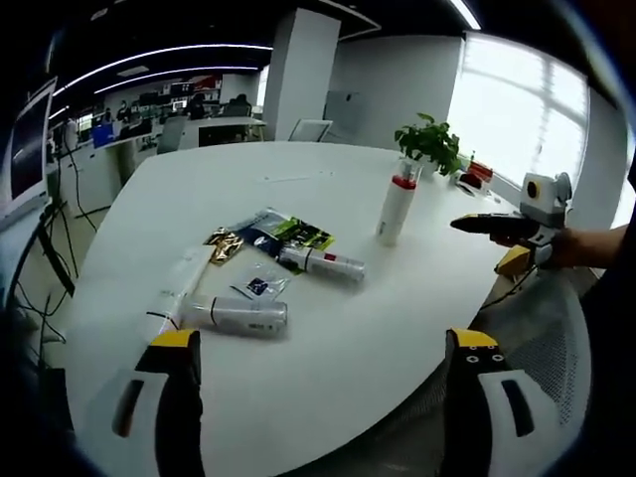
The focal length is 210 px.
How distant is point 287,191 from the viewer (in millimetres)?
535

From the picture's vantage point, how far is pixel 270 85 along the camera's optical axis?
7.935ft

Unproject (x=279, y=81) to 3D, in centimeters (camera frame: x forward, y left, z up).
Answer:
(223.5, 58.4, 210.8)

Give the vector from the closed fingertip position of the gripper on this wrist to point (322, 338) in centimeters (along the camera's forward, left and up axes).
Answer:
(9.8, -0.2, -6.5)

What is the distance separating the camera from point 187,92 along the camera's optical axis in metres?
3.174

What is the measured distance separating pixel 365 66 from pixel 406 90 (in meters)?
0.970

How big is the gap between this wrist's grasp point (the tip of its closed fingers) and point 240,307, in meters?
0.119

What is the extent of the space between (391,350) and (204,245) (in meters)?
0.313

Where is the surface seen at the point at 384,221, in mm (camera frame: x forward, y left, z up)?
(383, -115, 31)

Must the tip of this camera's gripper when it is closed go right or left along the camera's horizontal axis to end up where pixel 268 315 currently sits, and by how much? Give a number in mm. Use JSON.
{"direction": "left", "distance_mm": 54}

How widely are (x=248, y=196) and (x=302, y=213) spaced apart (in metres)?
0.145

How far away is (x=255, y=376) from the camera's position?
6.71 inches

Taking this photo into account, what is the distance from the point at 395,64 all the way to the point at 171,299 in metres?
3.467

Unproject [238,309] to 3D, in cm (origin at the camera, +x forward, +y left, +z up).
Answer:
(20.2, 8.9, -7.6)

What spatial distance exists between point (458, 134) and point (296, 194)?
2.467 meters

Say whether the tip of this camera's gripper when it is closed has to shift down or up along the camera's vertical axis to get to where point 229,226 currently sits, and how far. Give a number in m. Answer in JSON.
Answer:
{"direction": "up", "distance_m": 0.072}

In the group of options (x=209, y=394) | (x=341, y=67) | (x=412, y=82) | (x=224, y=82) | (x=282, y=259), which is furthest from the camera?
(x=224, y=82)

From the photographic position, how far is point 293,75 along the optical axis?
218.6cm

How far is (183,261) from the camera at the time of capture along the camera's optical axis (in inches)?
10.20

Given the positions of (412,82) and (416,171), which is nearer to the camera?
(416,171)

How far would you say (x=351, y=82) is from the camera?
2847 millimetres

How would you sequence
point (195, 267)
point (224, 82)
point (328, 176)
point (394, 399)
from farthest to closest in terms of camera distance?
point (224, 82) → point (328, 176) → point (195, 267) → point (394, 399)

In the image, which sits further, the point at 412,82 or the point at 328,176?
the point at 412,82

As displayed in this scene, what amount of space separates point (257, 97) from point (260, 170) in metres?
6.047

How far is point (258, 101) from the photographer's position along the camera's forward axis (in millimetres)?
4794

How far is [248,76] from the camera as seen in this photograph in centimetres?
445.4
